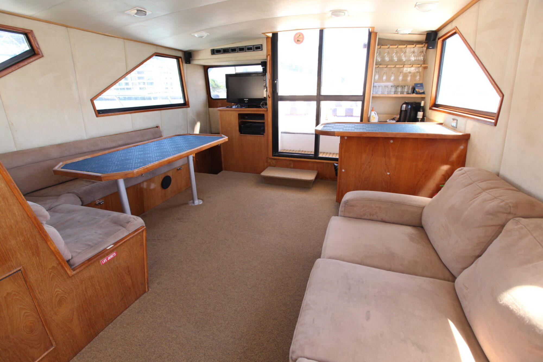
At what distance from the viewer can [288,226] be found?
9.57ft

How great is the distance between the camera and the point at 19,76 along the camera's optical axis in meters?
2.69

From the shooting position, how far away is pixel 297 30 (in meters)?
3.87

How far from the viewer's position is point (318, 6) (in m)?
2.77

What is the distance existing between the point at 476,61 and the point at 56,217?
3.70 meters

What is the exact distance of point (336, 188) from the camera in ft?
12.6

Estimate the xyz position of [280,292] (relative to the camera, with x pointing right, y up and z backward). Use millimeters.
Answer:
(67, -820, -1938)

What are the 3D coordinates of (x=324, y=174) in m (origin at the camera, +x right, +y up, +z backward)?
(0.86, 0.10, -4.35)

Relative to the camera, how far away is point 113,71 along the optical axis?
3656 mm

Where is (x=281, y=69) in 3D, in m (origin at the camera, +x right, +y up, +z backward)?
(0.16, 1.78, -4.24)

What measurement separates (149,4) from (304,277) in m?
2.90

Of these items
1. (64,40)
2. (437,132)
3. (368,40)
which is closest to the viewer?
(437,132)

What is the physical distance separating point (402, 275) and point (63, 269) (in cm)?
178

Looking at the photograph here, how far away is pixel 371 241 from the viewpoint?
65.3 inches

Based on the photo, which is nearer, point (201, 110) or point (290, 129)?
point (290, 129)

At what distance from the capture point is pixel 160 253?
2441 millimetres

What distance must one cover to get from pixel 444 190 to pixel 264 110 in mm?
3136

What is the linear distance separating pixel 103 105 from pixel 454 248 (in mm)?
4211

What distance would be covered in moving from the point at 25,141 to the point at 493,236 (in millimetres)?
4042

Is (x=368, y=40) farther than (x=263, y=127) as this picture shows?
No

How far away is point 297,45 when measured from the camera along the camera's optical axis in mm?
4094

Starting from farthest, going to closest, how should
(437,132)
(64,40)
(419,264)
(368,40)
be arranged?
1. (368,40)
2. (64,40)
3. (437,132)
4. (419,264)

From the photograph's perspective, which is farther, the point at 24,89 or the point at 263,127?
the point at 263,127
